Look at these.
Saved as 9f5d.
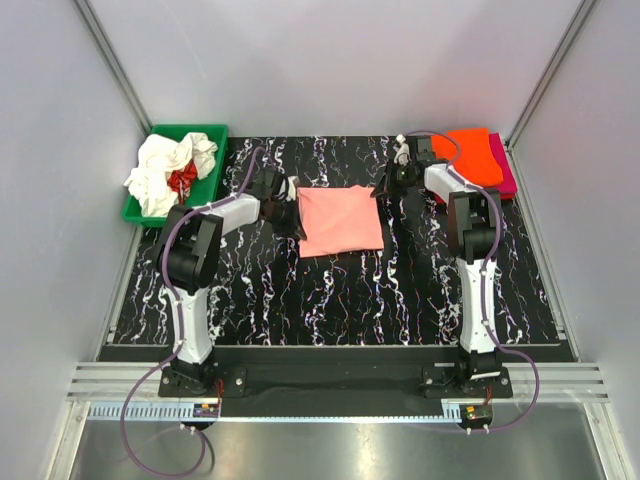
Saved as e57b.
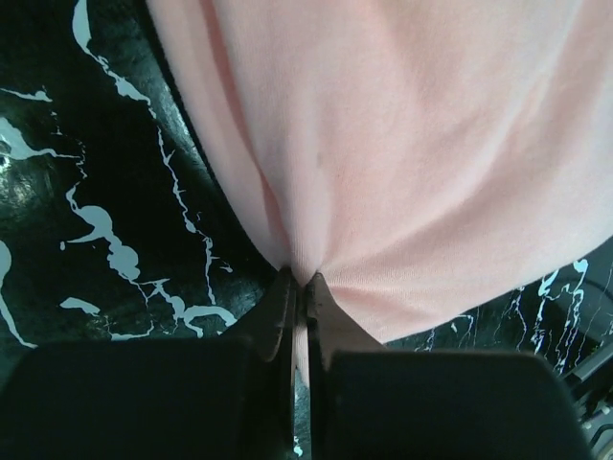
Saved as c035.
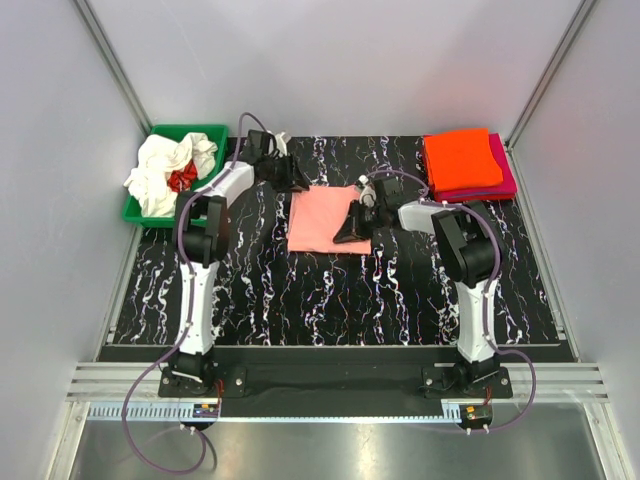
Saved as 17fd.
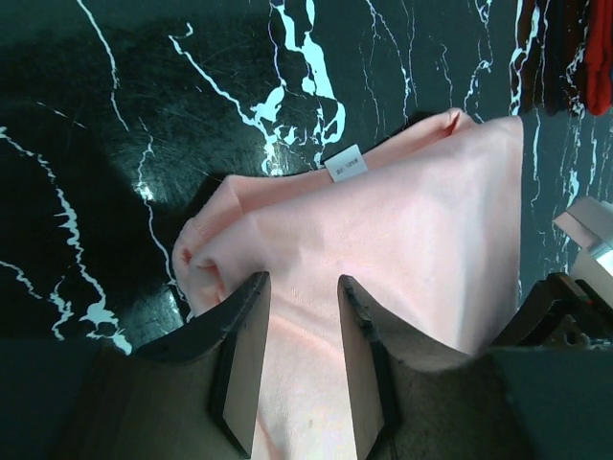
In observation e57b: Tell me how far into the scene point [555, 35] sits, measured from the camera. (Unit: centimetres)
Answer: 16.0 cm.
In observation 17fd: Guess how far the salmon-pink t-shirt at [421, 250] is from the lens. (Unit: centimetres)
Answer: 20.4 cm.
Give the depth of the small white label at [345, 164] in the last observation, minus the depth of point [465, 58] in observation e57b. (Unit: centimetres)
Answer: 5.0 cm.
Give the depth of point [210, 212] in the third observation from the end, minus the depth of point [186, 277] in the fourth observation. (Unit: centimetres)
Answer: -2.5 cm.
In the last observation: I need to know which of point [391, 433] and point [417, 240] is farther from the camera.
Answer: Point [417, 240].
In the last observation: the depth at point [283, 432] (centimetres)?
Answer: 17.3 cm.
